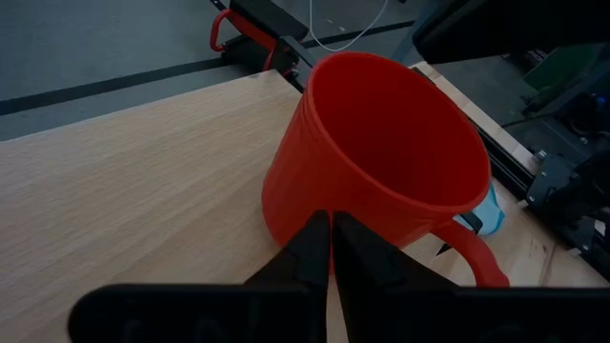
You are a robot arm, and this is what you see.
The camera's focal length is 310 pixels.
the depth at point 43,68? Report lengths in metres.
1.275 metres
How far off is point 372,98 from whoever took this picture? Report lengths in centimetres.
16.1 centimetres
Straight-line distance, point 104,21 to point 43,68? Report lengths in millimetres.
437 millimetres
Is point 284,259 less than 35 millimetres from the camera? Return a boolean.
false
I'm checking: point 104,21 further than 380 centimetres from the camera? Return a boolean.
false
